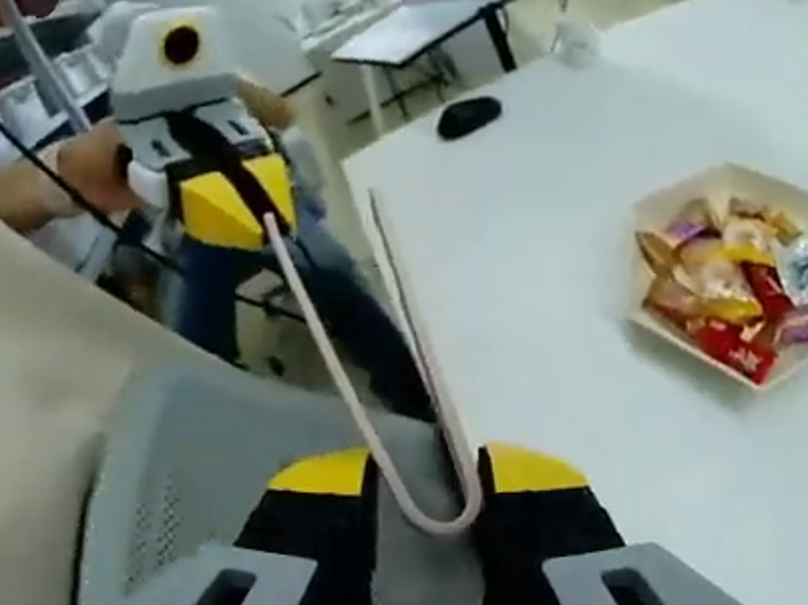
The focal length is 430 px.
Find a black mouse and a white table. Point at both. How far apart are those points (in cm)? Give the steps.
Black mouse: at (469, 117), depth ~ 58.1 cm
White table: at (583, 236), depth ~ 37.5 cm
Gap across the image ~ 19.5 cm
Depth gap = 58.1 - 37.5 = 20.6 cm
Straight-line distance = sqrt(gap across the image**2 + depth gap**2) = sqrt(19.5**2 + 20.6**2) = 28.4 cm
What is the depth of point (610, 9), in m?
2.772
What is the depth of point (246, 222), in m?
0.164
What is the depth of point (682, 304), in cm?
25.7
